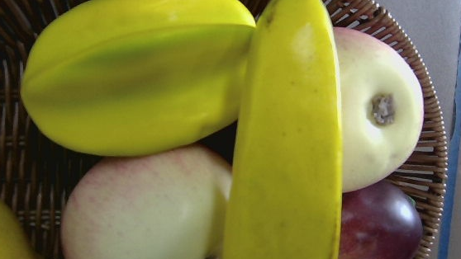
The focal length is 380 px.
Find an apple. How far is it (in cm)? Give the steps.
Position in the image: (381, 91)
Edge pixels: (377, 39), (385, 176)
Size in pixels = √((385 - 377)² + (176 - 39)²) = 137 px
True size ≈ 6.2 cm
Depth = focal length × true size / size in pixels = 380 × 6.2 / 137 = 17.2 cm
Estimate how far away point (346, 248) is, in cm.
18.4
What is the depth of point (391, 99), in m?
0.164
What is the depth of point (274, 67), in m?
0.127
